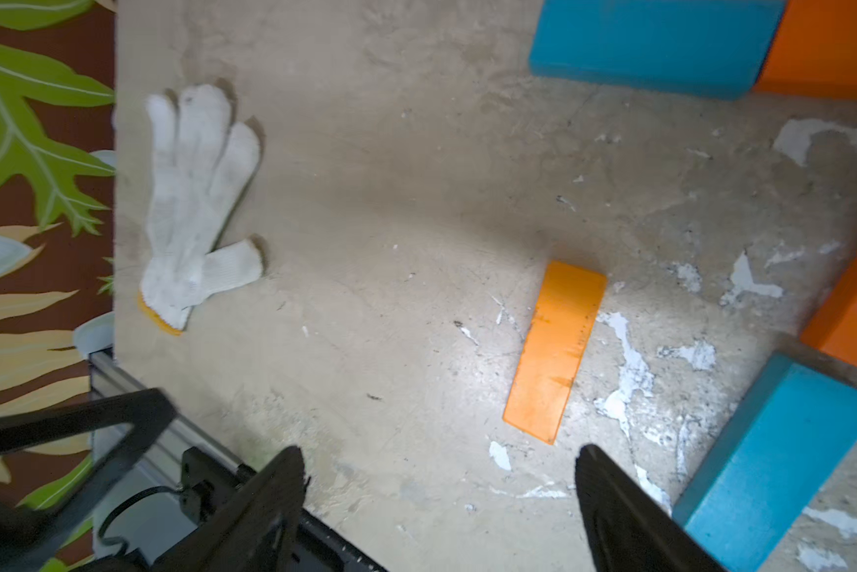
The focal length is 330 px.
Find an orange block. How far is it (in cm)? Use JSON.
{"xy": [574, 287], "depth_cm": 16.2}
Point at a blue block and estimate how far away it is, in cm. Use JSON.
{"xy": [797, 425], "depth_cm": 13.3}
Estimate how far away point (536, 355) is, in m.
0.173
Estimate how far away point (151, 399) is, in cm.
13.7
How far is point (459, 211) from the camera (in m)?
0.198
